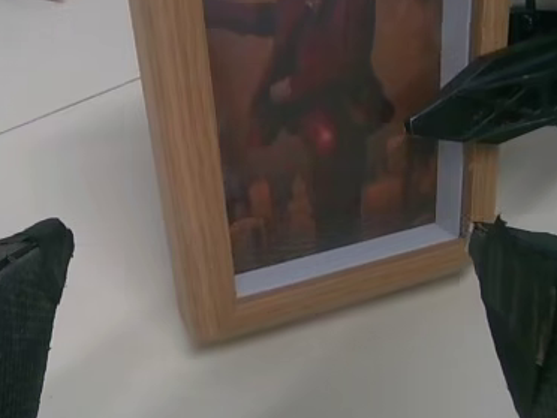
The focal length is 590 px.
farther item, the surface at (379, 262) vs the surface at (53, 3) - The surface at (53, 3).
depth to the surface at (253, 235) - 197 millimeters.
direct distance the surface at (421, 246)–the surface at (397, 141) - 40 millimeters.
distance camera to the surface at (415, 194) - 215 millimeters.
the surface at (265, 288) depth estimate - 199 millimeters.
